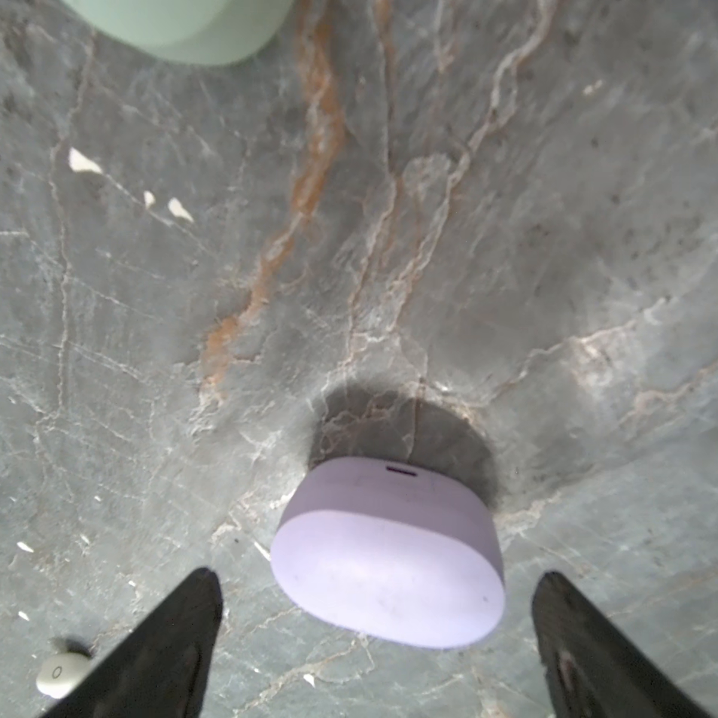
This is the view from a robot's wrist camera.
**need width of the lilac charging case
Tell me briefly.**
I'd estimate 2.1 in.

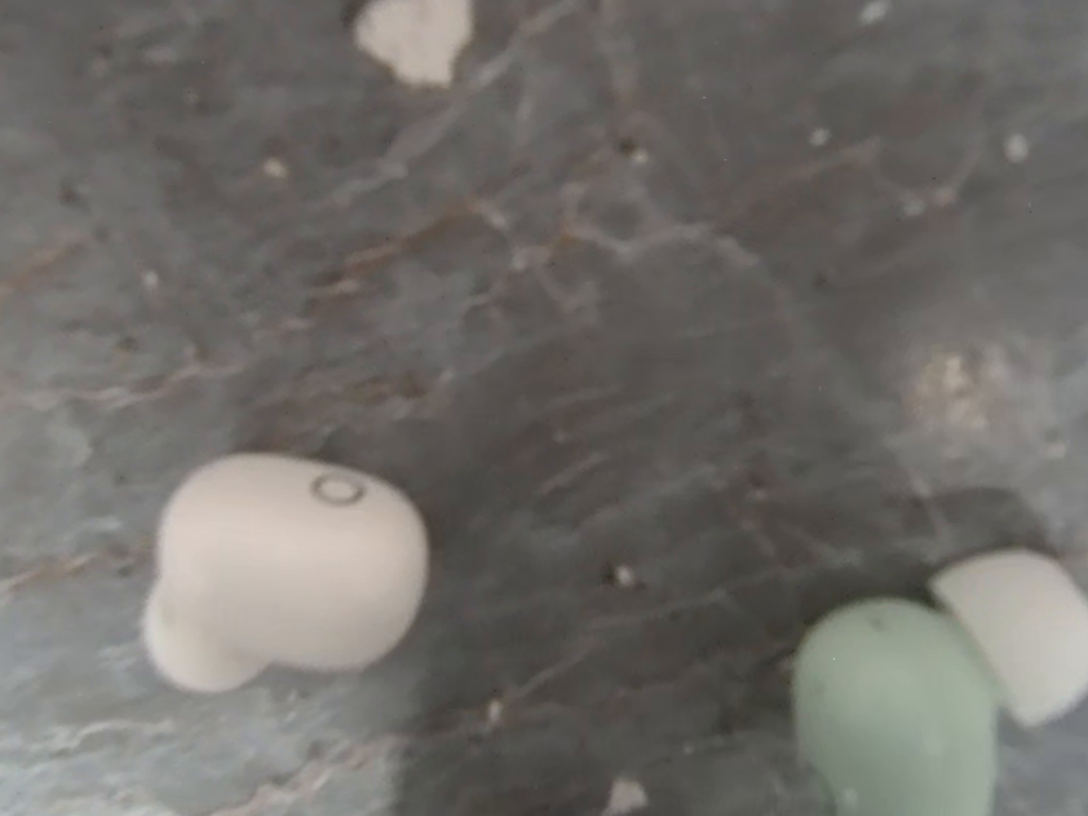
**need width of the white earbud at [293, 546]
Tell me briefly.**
I'd estimate 0.8 in.

